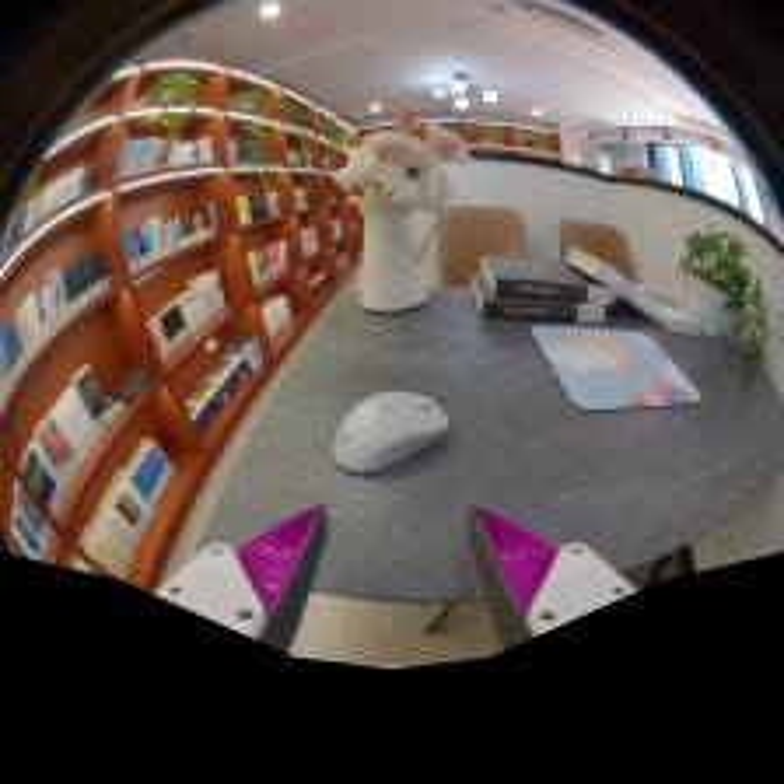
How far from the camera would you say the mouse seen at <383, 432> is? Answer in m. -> 0.249 m
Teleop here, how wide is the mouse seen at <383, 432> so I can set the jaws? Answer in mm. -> 61 mm
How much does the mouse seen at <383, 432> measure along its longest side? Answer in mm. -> 104 mm
